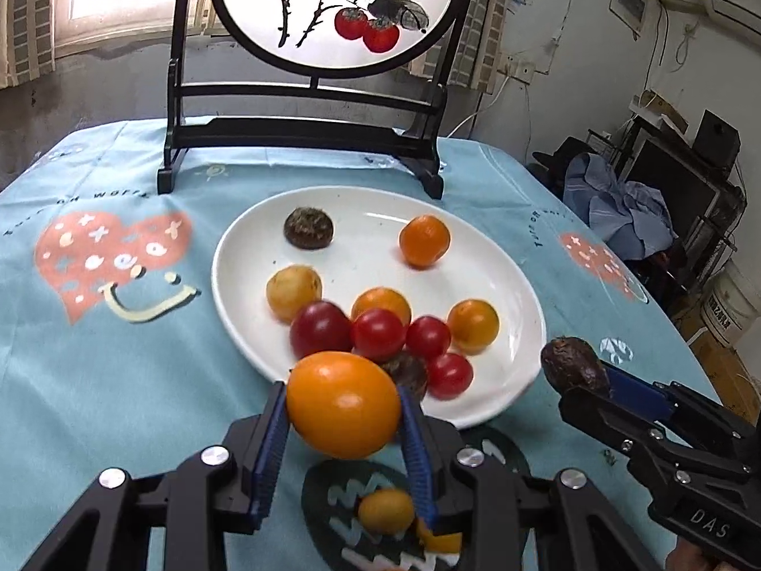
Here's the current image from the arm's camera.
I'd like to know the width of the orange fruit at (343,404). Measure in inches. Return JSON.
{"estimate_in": 1.4}

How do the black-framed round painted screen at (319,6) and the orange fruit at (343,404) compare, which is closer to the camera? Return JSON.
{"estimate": "orange fruit"}

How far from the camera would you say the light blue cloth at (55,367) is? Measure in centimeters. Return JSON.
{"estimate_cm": 17.1}

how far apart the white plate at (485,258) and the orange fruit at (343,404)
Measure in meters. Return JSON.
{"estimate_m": 0.265}

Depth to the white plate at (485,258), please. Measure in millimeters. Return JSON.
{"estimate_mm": 316}

